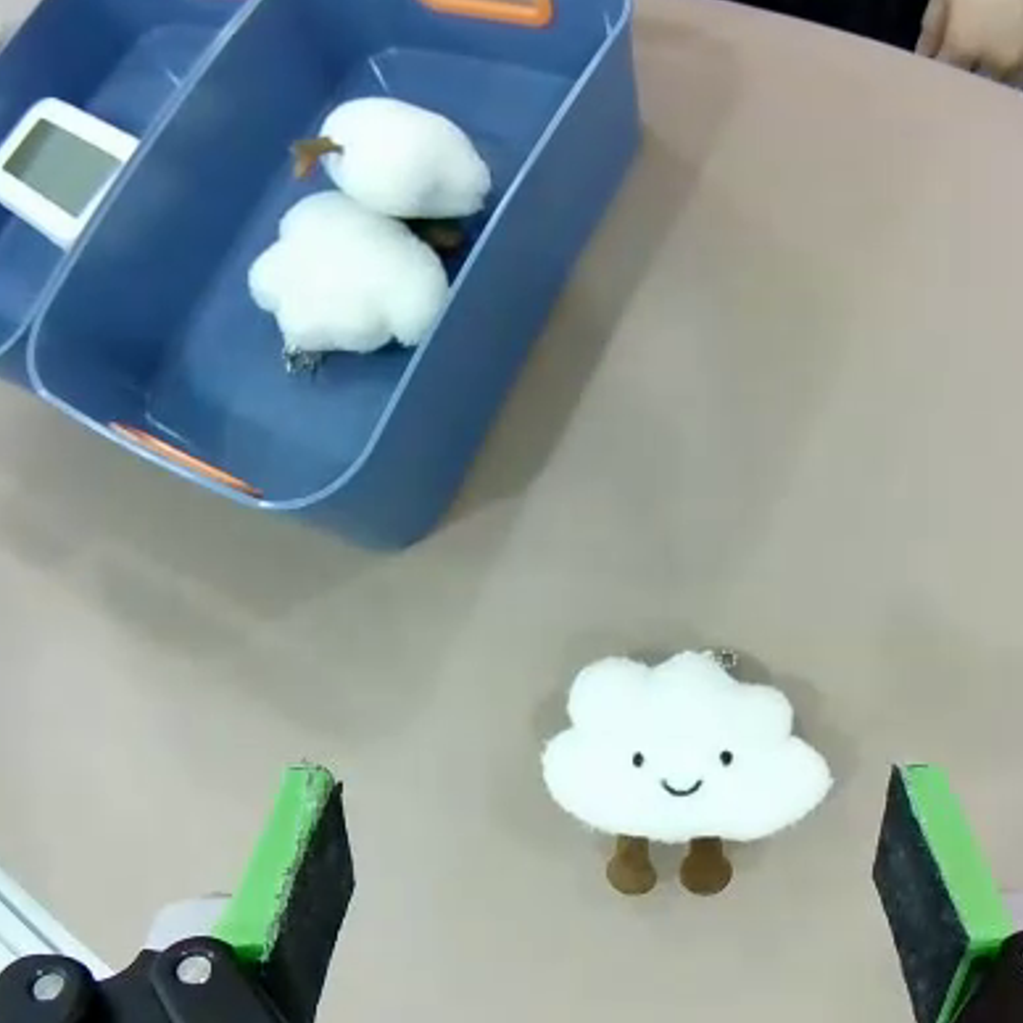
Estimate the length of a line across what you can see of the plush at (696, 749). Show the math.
True span ≈ 8.7 cm
Edge pixels: (585, 824), (782, 691)
Apparent span = √((782 - 585)² + (824 - 691)²) = 238 px
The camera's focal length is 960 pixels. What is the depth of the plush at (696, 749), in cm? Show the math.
Depth = focal length × true span / apparent span = 960 × 8.7 / 238 = 35.1 cm
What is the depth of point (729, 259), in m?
0.423
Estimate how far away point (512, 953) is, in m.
0.369
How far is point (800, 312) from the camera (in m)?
0.410
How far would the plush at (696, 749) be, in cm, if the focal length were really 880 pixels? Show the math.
Depth = focal length × true span / apparent span = 880 × 8.7 / 238 = 32.2 cm
